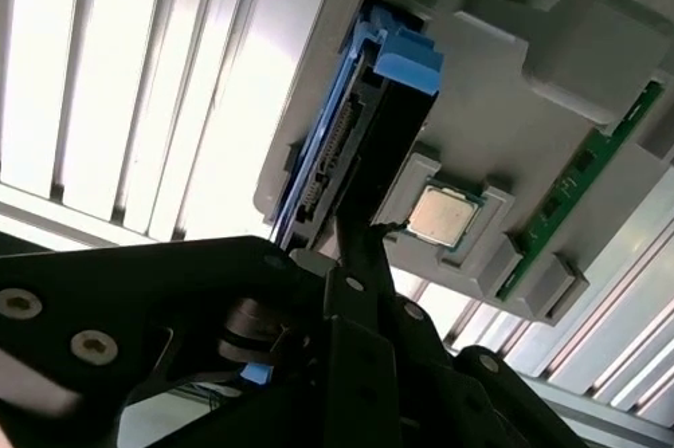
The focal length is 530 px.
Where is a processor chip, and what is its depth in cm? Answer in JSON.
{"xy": [439, 220], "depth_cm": 30.1}
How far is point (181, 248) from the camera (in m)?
0.11
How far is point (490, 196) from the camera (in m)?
0.29
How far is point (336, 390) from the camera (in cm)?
8.1
